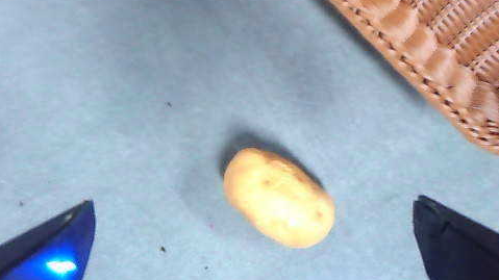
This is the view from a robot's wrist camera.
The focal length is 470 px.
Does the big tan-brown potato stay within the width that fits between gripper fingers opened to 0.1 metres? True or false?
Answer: True.
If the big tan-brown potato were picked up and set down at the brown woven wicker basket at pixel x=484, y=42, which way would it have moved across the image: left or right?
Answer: Right.
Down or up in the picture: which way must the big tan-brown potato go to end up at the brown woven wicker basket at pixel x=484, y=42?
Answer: Up.
